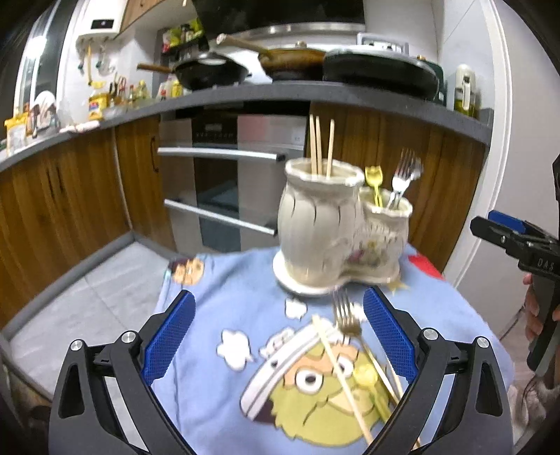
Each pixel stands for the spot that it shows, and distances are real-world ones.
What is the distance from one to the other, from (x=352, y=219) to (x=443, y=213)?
0.378m

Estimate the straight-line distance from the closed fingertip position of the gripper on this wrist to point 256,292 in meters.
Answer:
0.139

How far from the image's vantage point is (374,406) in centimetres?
13.5

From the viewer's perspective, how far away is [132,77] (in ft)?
3.032

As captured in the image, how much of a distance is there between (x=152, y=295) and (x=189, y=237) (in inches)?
13.46

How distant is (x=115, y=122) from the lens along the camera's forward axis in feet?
2.401

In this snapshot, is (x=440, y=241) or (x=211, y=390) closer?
(x=211, y=390)

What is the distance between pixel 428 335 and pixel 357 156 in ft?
1.507

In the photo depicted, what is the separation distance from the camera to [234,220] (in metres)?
0.644

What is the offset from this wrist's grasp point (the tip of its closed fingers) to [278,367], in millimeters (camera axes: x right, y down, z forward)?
(-2, 96, 47)

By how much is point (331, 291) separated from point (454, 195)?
399 mm

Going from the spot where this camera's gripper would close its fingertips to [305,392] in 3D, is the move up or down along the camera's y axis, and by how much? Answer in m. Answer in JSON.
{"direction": "down", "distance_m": 0.111}

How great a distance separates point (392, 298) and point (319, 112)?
16.37 inches

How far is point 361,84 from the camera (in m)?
0.357

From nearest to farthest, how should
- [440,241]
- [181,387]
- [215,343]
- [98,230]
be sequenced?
[181,387] → [215,343] → [440,241] → [98,230]

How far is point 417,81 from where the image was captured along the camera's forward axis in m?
0.289

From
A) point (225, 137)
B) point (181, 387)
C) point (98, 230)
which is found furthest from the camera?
point (98, 230)

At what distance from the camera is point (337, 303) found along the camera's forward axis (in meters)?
0.252

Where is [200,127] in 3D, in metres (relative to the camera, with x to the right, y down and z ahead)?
(-0.253, -0.328, 0.591)

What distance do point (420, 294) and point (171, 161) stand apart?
0.840m

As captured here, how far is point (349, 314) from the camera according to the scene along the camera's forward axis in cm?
23.7

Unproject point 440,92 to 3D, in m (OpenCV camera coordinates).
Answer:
(0.585, -0.506, 0.498)

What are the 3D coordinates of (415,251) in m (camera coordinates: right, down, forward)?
(0.263, 0.039, 0.360)

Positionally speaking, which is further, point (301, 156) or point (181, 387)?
point (301, 156)

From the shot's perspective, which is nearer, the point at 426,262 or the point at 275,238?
the point at 426,262

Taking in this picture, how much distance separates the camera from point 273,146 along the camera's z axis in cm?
52.7

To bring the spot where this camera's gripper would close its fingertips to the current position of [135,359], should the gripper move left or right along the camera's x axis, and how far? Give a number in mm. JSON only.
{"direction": "left", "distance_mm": 52}
